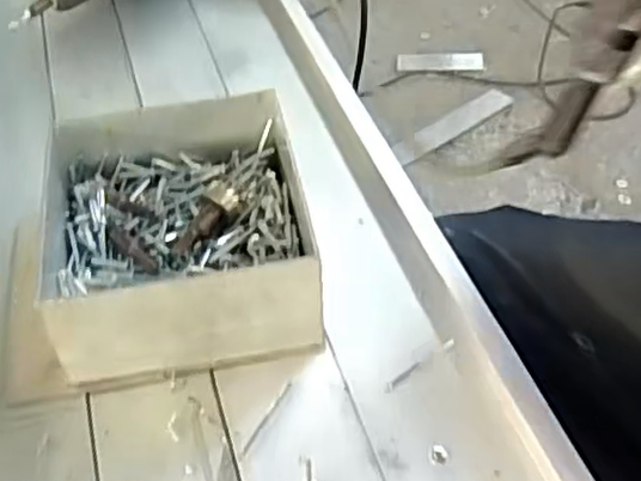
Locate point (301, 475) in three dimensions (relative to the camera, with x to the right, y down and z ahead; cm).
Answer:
(-1.1, 12.0, 41.5)

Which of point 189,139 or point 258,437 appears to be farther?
point 189,139

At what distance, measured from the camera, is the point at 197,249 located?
48.2 centimetres

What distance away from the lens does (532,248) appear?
1.764 feet

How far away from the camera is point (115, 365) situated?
441 mm

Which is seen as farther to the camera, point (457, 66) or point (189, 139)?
point (457, 66)

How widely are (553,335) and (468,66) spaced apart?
109.3cm

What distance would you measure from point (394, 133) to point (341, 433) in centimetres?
100.1

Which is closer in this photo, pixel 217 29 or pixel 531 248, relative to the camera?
pixel 531 248

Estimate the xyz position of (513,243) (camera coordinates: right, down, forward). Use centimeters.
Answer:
(12.8, 0.1, 54.3)

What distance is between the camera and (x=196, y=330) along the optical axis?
0.43m

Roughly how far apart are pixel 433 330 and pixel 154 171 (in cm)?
20.9

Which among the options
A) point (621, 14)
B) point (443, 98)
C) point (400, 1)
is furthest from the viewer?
point (400, 1)

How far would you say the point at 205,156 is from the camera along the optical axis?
0.53m

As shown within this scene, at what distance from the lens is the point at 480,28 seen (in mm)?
1626

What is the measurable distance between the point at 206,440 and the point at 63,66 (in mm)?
425

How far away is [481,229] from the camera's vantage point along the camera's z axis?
22.08 inches

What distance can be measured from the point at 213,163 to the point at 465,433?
23.4 centimetres

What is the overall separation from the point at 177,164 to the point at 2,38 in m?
0.27

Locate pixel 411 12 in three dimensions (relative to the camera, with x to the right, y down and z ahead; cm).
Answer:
(19.2, -48.6, 165.5)

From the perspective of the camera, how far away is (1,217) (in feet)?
1.77

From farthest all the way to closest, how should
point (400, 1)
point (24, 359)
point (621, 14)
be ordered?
1. point (400, 1)
2. point (24, 359)
3. point (621, 14)

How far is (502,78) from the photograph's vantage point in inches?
58.58
